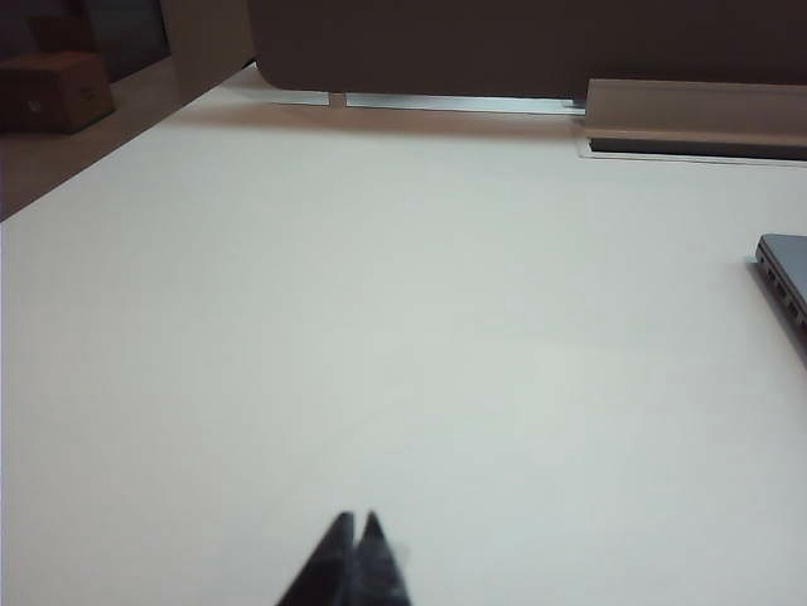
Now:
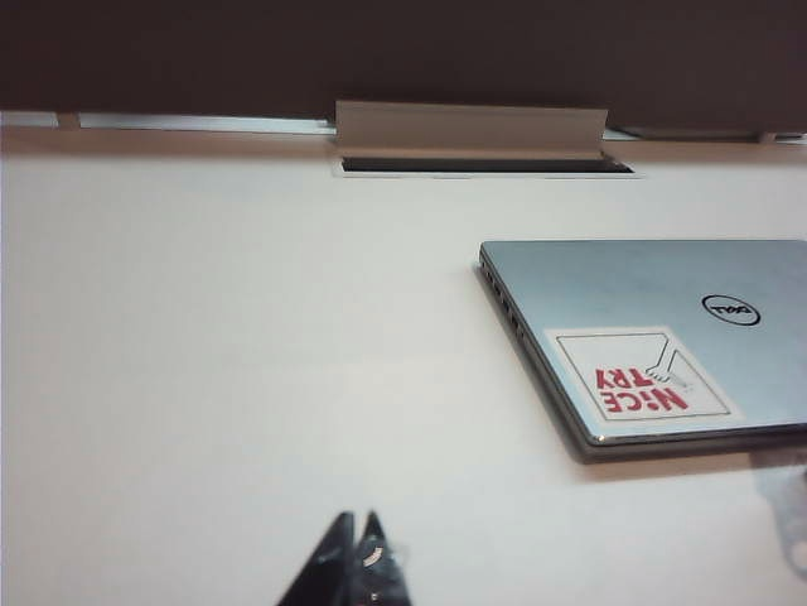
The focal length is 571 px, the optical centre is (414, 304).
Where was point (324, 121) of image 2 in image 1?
[570, 101]
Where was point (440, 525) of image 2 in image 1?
[711, 542]
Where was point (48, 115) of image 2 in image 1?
[322, 94]
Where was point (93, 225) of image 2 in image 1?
[359, 193]
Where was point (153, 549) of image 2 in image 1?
[412, 493]
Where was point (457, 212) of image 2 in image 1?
[724, 201]
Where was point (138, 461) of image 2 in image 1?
[398, 409]
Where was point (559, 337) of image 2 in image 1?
out of view
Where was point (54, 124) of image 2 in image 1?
[326, 103]
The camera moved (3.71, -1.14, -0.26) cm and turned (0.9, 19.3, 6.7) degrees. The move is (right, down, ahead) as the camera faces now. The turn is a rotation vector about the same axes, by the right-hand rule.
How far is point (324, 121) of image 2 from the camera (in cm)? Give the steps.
Match in image 1: (570, 101)
Lens distortion: small
Without the rotation = (570, 101) rotated by (-0.9, -19.3, -6.7) degrees = (351, 111)
Parallax in x = 351 - 324 = 27 px
Pixels from centre = 351 - 414 = -63 px
Depth = (focal length * move right - pixels from centre * move ahead) / parallax = (571 * 3.71 - (-63) * (-0.26)) / 27 = (2118.41 - 16.38) / 27 = 2102.03 / 27 = 77.9 cm
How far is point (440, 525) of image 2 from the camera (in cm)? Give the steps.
Match in image 1: (711, 542)
Lens distortion: small
Without the rotation = (711, 542) rotated by (-0.9, -19.3, -6.7) degrees = (520, 504)
Parallax in x = 520 - 440 = 80 px
Pixels from centre = 520 - 414 = 106 px
Depth = (focal length * move right - pixels from centre * move ahead) / parallax = (571 * 3.71 - 106 * (-0.26)) / 80 = (2118.41 - (-27.56)) / 80 = 2145.97 / 80 = 26.8 cm
